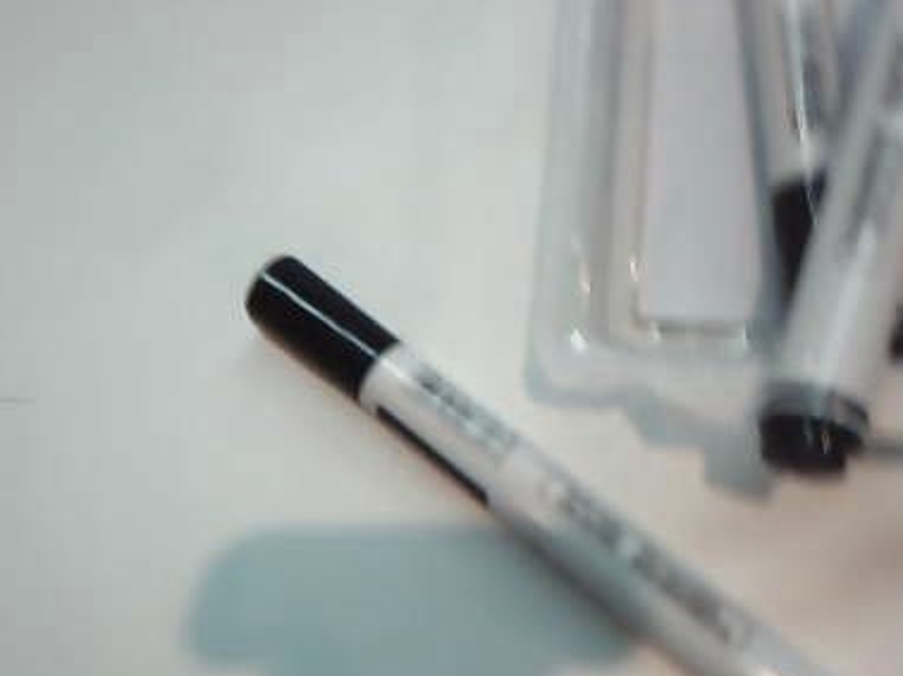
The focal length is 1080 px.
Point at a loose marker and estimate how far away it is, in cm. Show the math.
Position in the image: (567, 526)
Edge pixels: (542, 555), (590, 493)
Span in the image = sqrt((590 - 542)**2 + (555 - 493)**2) = 78 px
True span ~ 1.5 cm
Depth = focal length * true span / span in the image = 1080 * 1.5 / 78 = 20.8 cm
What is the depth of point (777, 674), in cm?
18.4
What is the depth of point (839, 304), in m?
0.164
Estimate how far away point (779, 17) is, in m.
0.204
